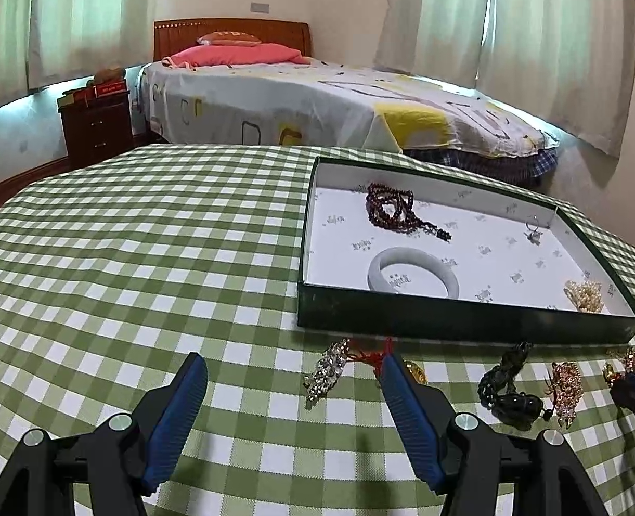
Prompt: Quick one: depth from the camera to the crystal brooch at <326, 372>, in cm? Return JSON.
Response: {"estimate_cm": 16.3}

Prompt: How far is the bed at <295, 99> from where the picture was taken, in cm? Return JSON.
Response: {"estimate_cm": 64.6}

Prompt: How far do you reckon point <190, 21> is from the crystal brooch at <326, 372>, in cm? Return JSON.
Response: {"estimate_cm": 258.9}

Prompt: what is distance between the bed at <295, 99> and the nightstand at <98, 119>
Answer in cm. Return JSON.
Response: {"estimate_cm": 159.2}

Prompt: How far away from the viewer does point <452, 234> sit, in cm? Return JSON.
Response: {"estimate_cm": 30.2}

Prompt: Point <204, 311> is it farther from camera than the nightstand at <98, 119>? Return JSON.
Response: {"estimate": false}

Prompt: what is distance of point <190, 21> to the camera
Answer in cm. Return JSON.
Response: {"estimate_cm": 175.3}

